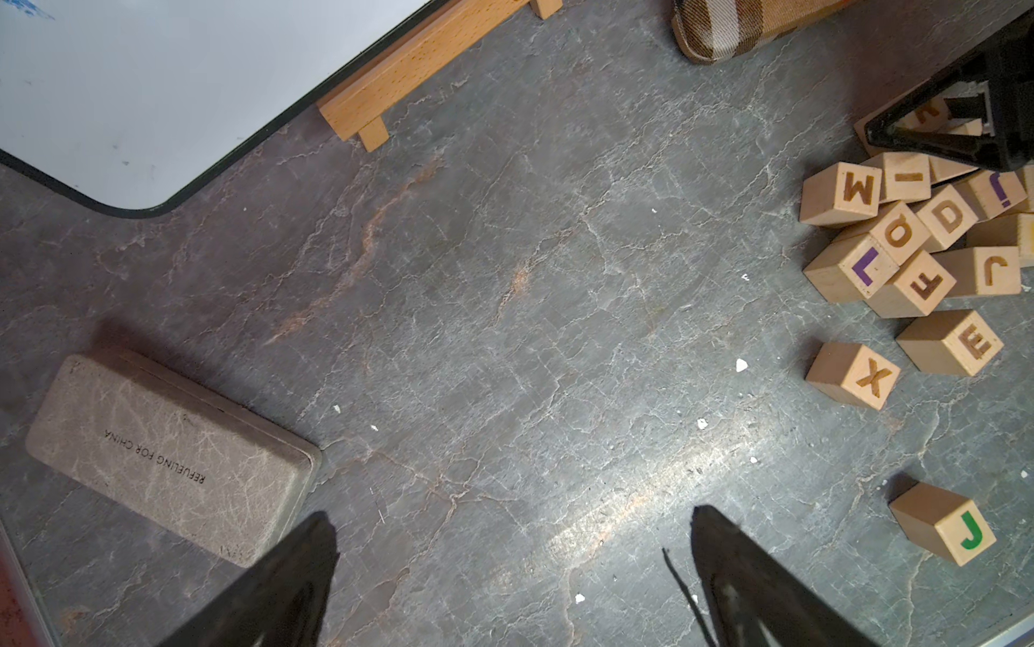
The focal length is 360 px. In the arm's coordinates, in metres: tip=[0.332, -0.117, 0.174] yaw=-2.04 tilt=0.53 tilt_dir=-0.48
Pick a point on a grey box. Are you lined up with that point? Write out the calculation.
Grey box: pixel (168, 453)
Going straight down, the gripper lands at: (512, 411)
Error right in the image ≈ -0.212 m
Error up in the image ≈ -0.015 m
Image right, in the arm's axes = (cos(yaw), sin(yaw)) = (cos(-2.04), sin(-2.04)) = (-0.452, -0.892)
Image up, in the arm's axes = (-sin(yaw), cos(yaw)) = (0.892, -0.452)
Move = error right × image right + error up × image up = -0.212 × (-0.452, -0.892) + (-0.015) × (0.892, -0.452) = (0.082, 0.196) m
New position = tip + move = (0.332, -0.117) + (0.082, 0.196) = (0.414, 0.079) m
Length of the move = √(0.082² + 0.196²) = 0.212 m
Lined up (within 0.02 m)? 0.212 ≥ 0.02, so no
